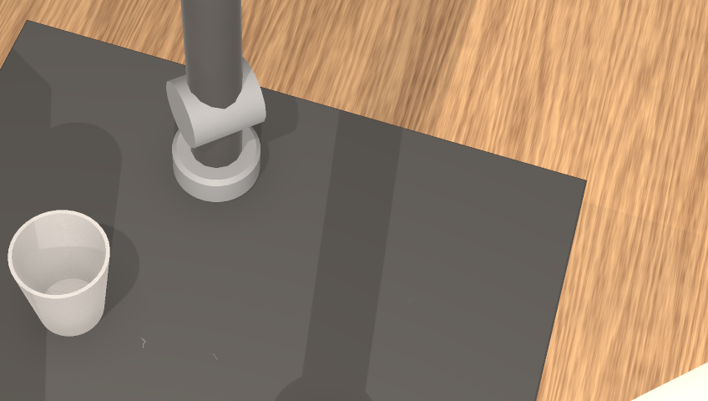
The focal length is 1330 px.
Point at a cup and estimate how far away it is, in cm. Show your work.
Pixel: (62, 268)
Edge pixels: (25, 296), (108, 243)
Apparent span = sqrt((108 - 25)^2 + (296 - 243)^2) = 98 px
True span ≈ 7.5 cm
Depth = focal length * true span / apparent span = 1330 * 7.5 / 98 = 101.8 cm
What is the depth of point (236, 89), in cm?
106.6
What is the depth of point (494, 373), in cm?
111.0
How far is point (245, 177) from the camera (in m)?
1.15
